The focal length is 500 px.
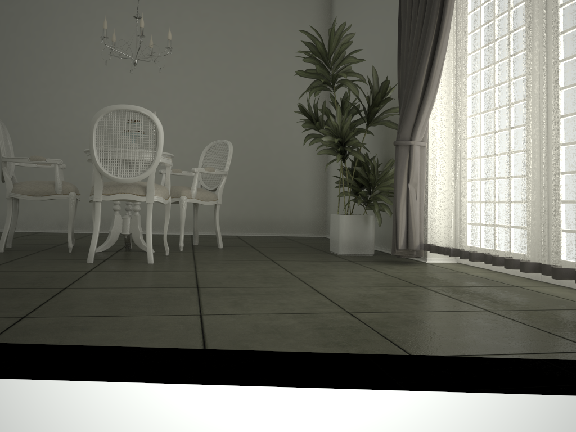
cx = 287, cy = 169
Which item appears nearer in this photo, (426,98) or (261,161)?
(426,98)

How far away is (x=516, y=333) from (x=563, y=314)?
50 centimetres

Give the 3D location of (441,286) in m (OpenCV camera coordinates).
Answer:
(0.85, 0.65, 2.73)

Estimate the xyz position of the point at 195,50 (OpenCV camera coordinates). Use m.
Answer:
(-1.25, -1.61, 6.72)

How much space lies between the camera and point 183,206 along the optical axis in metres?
4.31

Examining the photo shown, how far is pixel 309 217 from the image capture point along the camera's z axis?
688 centimetres

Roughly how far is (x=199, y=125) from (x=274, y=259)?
129 inches

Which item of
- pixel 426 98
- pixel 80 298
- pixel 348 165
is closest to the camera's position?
pixel 80 298

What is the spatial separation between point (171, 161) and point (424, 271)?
76.5 inches

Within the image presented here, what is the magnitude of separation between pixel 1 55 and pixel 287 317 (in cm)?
599

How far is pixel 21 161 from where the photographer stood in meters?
3.83

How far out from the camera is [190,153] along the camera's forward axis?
6618mm

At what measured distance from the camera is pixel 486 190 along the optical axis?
3.09 m

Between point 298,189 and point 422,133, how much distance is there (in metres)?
3.26

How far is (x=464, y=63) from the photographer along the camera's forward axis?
3375 millimetres

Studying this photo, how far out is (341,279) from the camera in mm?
2901

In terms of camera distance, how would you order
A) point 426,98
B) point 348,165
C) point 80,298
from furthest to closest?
point 348,165
point 426,98
point 80,298

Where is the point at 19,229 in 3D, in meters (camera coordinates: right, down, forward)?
(-3.32, 0.75, 6.14)

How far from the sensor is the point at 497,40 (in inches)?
119

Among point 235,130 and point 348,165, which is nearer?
point 348,165

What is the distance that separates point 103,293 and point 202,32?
16.9 feet

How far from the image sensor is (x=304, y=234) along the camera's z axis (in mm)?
6843

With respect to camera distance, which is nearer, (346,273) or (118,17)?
(346,273)
